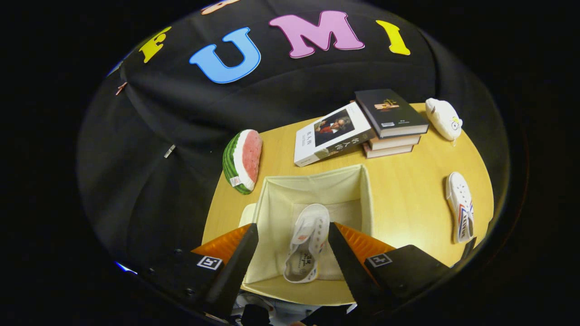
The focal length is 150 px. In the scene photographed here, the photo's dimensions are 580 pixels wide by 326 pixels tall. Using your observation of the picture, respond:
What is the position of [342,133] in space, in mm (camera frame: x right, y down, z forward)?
(140, -116, 403)

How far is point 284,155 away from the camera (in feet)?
1.941

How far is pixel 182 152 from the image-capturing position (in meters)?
0.807

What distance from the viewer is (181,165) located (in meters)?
0.797

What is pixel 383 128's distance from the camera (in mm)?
324

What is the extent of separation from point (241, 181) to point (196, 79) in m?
0.646

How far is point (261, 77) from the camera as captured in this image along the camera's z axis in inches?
21.44

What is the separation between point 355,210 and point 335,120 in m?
0.330

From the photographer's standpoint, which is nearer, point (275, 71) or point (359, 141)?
point (359, 141)

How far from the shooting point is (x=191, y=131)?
74.3 cm

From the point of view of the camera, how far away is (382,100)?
0.402m

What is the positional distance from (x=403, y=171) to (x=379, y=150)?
0.106 metres

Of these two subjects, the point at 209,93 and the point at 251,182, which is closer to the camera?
the point at 251,182

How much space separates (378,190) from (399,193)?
6.4 cm

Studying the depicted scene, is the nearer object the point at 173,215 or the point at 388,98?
the point at 388,98

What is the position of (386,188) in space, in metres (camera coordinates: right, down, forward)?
(0.259, 0.063, 0.354)

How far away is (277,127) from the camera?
2.599 feet

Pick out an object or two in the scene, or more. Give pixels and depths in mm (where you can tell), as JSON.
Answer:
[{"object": "storage box", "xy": [312, 198], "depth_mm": 356}, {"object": "watermelon-slice toy", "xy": [243, 160], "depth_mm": 486}, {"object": "white plush toy", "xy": [444, 119]}]
